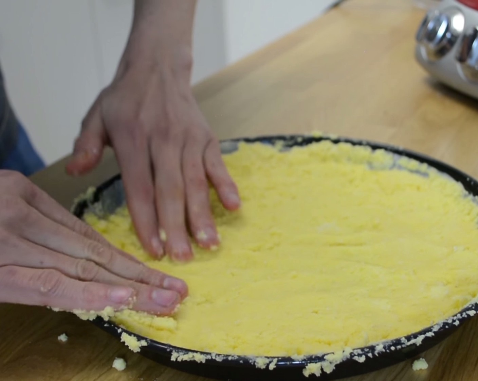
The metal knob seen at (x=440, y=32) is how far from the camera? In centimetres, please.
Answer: 75.0
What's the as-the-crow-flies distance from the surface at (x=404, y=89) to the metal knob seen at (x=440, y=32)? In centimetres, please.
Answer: 7.6
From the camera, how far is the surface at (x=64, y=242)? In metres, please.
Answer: 0.492
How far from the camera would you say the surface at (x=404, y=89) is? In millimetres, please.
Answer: 809
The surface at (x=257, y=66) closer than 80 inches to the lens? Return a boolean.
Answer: True
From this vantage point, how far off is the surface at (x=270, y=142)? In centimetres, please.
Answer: 65.0
